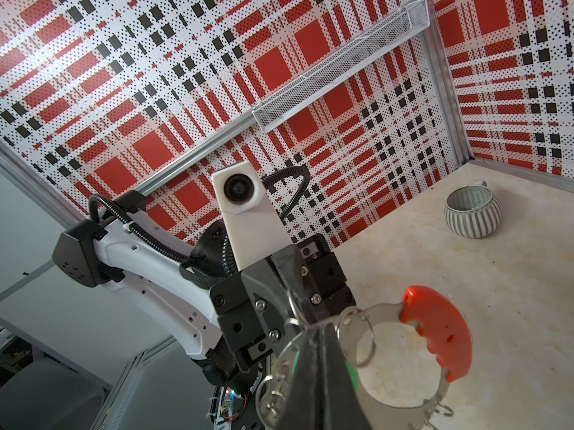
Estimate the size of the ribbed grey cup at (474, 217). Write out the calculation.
Physical size ≈ 10.7 cm
Edges: (461, 188), (483, 236)
Size in pixels = √((483 − 461)² + (236 − 188)²) = 53 px
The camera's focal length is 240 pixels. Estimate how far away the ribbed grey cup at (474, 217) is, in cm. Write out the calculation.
Depth = focal length × physical size / size in pixels = 240 × 10.7 / 53 = 48.5 cm
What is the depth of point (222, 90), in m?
0.598
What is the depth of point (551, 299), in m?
0.362
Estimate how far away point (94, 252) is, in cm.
31.7
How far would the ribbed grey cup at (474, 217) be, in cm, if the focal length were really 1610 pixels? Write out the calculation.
Depth = focal length × physical size / size in pixels = 1610 × 10.7 / 53 = 325.0 cm
